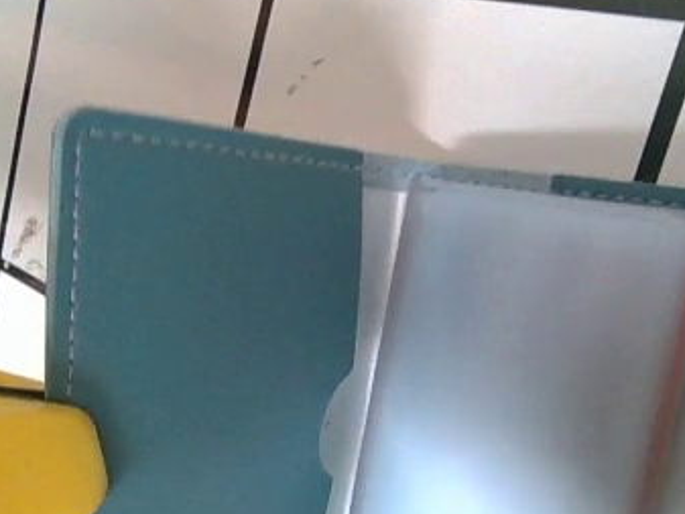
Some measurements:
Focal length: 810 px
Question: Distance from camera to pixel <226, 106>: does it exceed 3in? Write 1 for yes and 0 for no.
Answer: 1

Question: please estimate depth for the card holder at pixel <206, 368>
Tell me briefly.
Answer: About 5.2in.

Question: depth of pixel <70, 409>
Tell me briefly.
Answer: Roughly 4.5in.

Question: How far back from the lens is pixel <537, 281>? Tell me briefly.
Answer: 4.9in from the camera.

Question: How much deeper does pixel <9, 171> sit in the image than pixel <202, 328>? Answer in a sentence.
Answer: That's about 5.4in.

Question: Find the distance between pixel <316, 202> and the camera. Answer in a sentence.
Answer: It's about 5.7in away.

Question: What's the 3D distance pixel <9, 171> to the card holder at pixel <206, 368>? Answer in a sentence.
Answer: I'd say 6.5in.

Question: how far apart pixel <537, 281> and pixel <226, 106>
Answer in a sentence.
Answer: I get 4.1in.

